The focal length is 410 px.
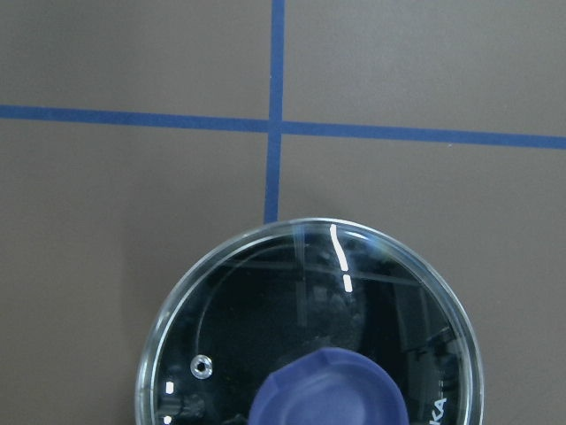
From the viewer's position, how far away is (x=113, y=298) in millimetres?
293

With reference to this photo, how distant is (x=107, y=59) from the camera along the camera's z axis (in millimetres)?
309

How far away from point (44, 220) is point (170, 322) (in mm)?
132

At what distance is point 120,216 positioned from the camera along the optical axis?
29.8 cm

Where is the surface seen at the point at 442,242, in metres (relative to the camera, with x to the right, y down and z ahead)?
(0.120, 0.021, 0.308)

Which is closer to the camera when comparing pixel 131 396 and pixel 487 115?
pixel 131 396

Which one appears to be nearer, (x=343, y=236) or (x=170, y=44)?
(x=343, y=236)

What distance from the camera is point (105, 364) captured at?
28.9 cm

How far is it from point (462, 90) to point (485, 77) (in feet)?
0.073

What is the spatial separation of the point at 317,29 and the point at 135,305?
0.816 feet

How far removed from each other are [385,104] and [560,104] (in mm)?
141

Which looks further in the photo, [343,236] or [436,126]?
[436,126]

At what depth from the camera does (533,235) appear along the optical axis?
31.2cm

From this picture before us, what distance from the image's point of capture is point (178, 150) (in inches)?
12.01

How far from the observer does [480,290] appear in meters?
0.306

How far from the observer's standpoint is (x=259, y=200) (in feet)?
0.999

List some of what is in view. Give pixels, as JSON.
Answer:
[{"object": "lid", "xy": [265, 309]}, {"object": "knob", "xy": [331, 389]}]

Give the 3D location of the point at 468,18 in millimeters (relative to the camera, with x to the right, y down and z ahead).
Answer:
(148, -156, 326)
